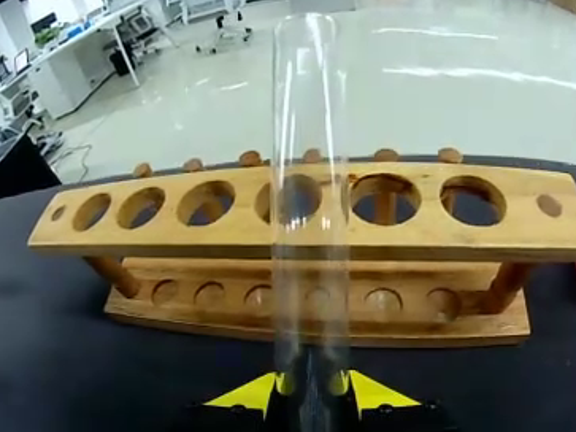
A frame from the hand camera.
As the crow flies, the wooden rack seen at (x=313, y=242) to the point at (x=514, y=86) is 2.365 m.
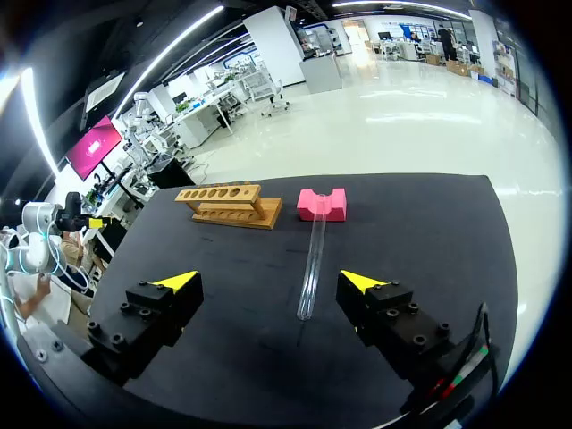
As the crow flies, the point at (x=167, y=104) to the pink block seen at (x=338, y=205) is 6.603 m.
